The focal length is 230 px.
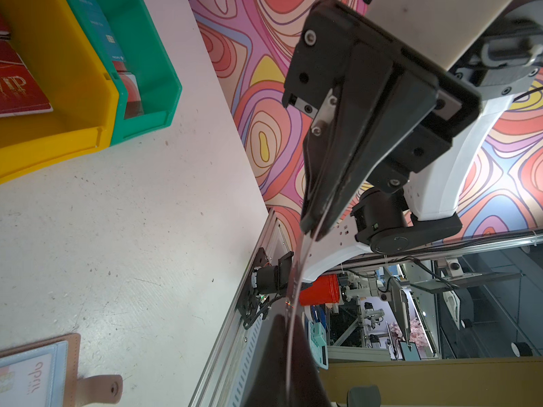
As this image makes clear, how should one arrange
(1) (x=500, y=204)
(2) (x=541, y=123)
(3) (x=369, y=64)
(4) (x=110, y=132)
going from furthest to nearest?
(1) (x=500, y=204), (2) (x=541, y=123), (4) (x=110, y=132), (3) (x=369, y=64)

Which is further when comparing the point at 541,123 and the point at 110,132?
the point at 541,123

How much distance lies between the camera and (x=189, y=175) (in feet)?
1.483

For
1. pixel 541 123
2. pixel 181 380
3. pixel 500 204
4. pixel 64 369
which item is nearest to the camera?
pixel 64 369

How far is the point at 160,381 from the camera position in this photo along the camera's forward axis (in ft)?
1.029

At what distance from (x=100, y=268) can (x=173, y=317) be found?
0.421 feet

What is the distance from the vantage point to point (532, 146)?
587 mm

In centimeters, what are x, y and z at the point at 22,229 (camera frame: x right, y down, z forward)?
(-22.5, 2.2, 22.0)

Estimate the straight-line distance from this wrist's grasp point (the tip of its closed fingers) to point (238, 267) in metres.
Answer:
0.470

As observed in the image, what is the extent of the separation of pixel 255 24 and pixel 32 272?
67.9 centimetres

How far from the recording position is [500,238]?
70.1cm

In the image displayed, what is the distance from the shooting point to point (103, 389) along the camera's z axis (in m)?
0.229

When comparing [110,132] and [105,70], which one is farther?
[110,132]

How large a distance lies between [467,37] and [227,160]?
54.9cm

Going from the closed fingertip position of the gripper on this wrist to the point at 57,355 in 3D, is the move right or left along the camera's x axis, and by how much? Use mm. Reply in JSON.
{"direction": "left", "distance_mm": 198}

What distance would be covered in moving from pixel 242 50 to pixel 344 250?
595mm

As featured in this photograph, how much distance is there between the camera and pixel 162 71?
33.7 cm

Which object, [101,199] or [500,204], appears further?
[500,204]

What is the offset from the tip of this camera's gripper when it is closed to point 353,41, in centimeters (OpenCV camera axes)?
(3.3, -12.0, 0.8)

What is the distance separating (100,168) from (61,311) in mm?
153

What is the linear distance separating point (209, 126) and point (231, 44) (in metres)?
0.278

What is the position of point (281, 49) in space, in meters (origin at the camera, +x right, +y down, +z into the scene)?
(0.031, -0.404, 0.632)

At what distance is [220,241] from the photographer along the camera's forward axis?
0.500 m

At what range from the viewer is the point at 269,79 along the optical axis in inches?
26.39

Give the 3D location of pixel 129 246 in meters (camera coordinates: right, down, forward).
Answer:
(-0.185, 0.052, 0.310)

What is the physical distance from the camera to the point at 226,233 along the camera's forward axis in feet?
1.743

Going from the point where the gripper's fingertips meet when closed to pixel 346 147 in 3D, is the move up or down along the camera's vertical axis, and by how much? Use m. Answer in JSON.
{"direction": "up", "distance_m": 0.071}
